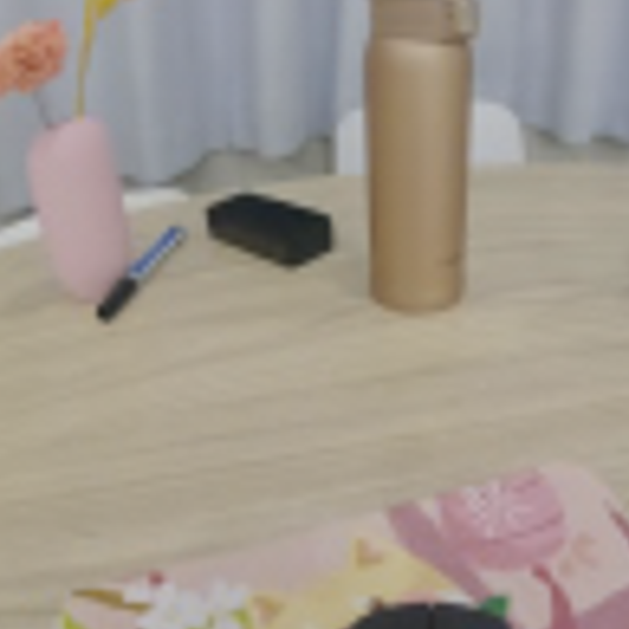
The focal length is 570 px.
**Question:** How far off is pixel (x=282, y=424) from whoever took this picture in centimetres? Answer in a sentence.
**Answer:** The range from the camera to pixel (x=282, y=424) is 29.6 centimetres.

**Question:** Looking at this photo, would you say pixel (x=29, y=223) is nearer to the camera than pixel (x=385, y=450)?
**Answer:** No.

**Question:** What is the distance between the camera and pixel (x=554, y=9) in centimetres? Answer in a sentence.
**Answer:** The z-distance from the camera to pixel (x=554, y=9) is 90.1 centimetres.

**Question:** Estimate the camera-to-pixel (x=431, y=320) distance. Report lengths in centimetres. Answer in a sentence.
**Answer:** From the lens, pixel (x=431, y=320) is about 36.7 centimetres away.

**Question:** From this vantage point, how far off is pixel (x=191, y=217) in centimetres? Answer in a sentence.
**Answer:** The distance from the camera to pixel (x=191, y=217) is 57.7 centimetres.

